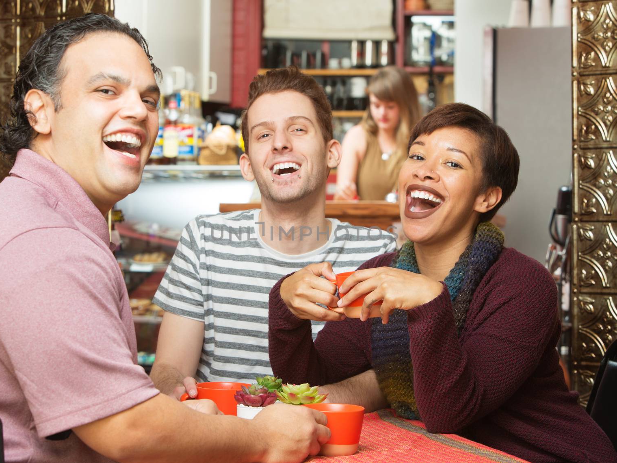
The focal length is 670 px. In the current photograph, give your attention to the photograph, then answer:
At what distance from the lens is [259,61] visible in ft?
22.2

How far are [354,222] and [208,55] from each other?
3.56m

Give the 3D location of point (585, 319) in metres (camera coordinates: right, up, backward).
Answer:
(0.95, -0.30, -2.29)

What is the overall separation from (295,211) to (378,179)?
2433mm

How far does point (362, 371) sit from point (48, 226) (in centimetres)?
98

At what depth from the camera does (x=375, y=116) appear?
445cm

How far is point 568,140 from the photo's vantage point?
4522mm

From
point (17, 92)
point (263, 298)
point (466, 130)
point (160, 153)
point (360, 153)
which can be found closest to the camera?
point (17, 92)

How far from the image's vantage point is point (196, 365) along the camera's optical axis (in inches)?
76.2

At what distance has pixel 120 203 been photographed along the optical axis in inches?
155

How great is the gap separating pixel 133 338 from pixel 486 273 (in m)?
0.82

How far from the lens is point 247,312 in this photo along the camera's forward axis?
1.95 metres

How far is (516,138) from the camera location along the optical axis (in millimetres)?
4641

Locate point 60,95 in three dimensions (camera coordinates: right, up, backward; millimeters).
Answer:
(-432, 236, -1161)

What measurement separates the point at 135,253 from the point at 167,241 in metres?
0.20

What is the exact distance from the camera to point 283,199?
6.52ft

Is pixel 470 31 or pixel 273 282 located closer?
pixel 273 282

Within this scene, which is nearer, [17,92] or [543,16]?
[17,92]

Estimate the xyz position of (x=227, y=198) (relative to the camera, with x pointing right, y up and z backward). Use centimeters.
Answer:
(-48, 20, -395)

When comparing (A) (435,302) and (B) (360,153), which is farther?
(B) (360,153)

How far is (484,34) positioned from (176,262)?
3486mm

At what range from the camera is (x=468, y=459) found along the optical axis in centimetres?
107

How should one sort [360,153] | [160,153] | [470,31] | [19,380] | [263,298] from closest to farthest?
1. [19,380]
2. [263,298]
3. [160,153]
4. [360,153]
5. [470,31]
